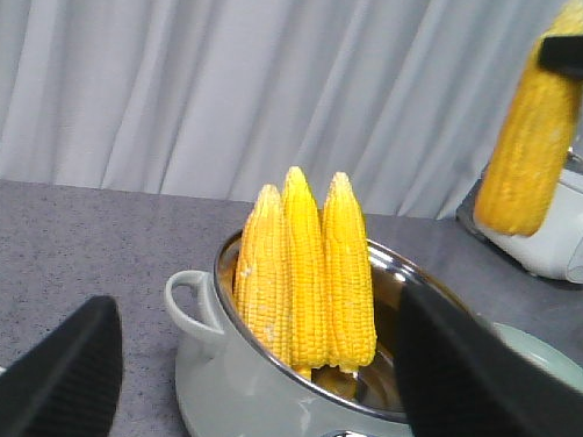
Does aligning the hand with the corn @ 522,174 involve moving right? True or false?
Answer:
true
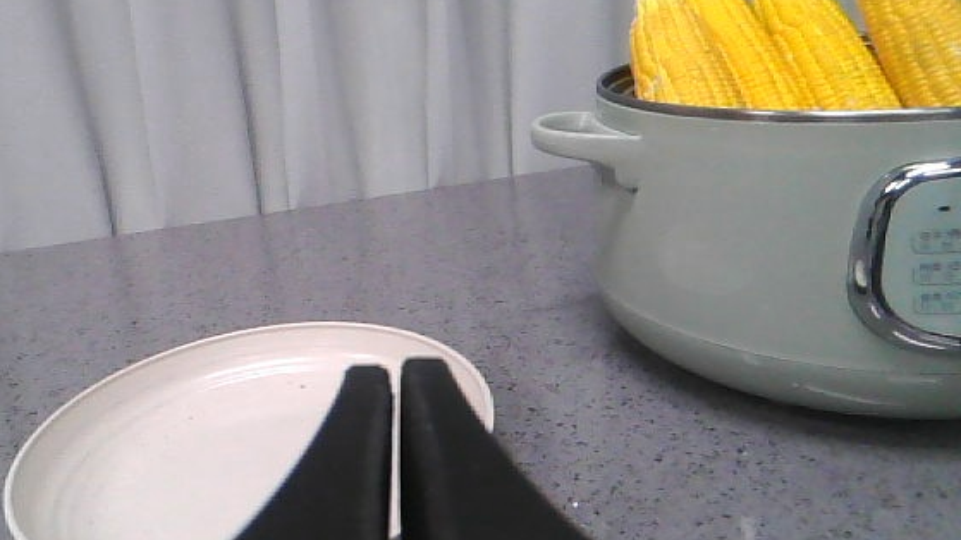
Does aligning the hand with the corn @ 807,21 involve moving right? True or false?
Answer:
true
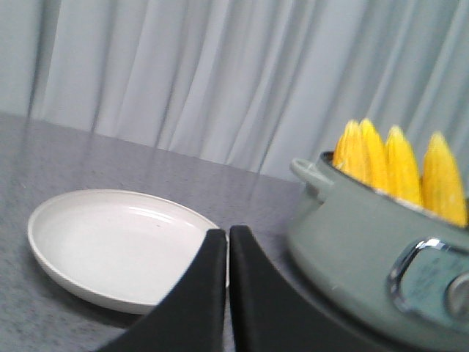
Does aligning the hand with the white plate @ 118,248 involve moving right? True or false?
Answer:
false
